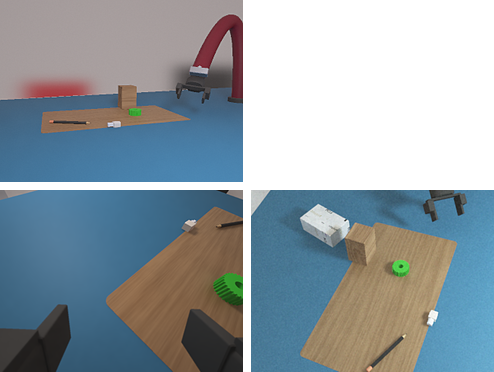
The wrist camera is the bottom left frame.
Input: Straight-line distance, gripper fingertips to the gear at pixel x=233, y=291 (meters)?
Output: 0.169 meters
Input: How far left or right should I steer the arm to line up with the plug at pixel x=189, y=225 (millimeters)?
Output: Right 146 millimeters
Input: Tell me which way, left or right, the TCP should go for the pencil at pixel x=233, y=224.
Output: Right
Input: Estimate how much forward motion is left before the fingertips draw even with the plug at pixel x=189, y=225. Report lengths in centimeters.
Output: 21.2 centimeters
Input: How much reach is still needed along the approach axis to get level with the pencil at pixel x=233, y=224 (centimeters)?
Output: 26.0 centimeters
